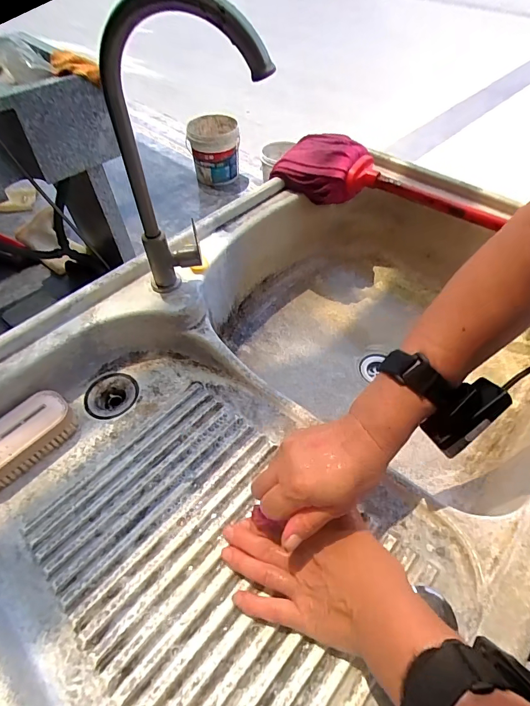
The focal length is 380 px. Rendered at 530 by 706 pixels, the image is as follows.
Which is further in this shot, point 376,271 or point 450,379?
point 376,271

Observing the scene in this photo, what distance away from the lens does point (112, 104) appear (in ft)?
1.141

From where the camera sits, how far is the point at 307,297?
2.509 ft

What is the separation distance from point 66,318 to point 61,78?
92.5 centimetres

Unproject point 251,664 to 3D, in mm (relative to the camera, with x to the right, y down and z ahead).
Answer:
(-10, 246, 310)

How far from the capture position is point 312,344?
2.347ft

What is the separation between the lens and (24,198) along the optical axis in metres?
2.082

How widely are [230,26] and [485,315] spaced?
28.8cm

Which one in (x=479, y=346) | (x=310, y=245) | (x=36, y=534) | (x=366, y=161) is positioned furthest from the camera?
(x=310, y=245)

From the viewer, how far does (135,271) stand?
1.755 feet

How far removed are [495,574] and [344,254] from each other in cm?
63.2

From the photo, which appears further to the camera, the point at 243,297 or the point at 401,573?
the point at 243,297

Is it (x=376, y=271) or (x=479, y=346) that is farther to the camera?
(x=376, y=271)

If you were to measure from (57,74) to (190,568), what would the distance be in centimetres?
127.5

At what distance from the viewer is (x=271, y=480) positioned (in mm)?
326

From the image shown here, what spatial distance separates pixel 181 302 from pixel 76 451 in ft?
0.737

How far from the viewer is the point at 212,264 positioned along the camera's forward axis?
56.4 centimetres

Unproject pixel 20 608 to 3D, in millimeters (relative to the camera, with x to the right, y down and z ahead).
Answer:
(-223, 232, 355)

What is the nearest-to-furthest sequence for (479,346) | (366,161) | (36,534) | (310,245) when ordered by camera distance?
(479,346) → (36,534) → (366,161) → (310,245)

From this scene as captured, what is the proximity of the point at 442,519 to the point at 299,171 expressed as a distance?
56.7 centimetres

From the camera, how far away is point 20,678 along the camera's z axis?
11.79 inches

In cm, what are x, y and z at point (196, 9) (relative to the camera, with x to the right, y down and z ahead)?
(-5.1, -25.7, 27.9)

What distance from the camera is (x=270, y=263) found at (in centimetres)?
72.7
